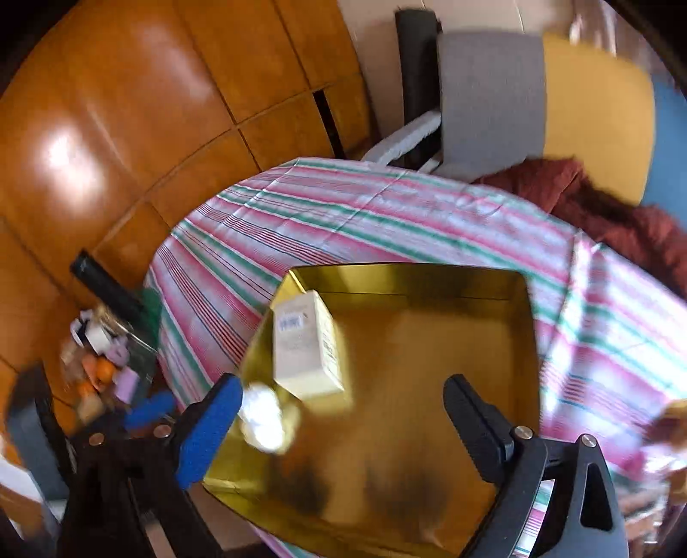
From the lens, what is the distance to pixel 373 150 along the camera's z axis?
63.3 centimetres

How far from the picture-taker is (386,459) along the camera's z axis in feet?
0.692

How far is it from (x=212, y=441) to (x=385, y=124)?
4.979ft

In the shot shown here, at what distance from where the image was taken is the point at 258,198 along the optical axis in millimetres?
613

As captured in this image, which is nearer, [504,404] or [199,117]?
[504,404]

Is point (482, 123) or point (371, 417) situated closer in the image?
point (371, 417)

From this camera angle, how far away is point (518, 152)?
616 millimetres

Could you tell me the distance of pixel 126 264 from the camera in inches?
23.93

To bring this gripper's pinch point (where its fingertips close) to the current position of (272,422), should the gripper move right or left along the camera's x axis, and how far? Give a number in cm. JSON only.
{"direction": "left", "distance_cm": 7.0}

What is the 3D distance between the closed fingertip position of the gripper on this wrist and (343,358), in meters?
0.161

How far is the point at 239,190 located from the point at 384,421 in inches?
28.45

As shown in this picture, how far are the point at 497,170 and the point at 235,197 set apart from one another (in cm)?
85.5

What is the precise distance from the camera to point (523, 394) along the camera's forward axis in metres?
0.190

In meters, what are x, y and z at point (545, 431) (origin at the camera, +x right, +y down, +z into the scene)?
(0.197, 0.126, 0.175)

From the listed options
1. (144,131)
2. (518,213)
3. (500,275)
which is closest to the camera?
(500,275)

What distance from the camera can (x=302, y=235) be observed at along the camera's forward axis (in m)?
0.452

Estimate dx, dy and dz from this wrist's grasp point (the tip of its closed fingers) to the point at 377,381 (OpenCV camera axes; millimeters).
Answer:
(36, 46, 131)

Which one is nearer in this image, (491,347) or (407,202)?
(491,347)

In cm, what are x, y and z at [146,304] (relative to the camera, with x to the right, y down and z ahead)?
(-46.7, 0.9, 50.6)

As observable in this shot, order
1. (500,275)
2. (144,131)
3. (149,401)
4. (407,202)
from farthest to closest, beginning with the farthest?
(144,131) → (407,202) → (500,275) → (149,401)

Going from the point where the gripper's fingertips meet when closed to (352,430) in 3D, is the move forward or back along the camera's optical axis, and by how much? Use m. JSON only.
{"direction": "forward", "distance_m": 0.108}

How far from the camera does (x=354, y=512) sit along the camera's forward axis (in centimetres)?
18.5

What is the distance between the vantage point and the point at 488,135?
65.5 cm

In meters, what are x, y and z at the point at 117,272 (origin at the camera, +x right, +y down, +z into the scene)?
(-0.686, -0.087, 0.587)

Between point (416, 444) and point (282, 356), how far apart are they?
15.3 cm

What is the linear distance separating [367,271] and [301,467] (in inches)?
8.89

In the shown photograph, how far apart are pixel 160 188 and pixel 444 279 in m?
0.813
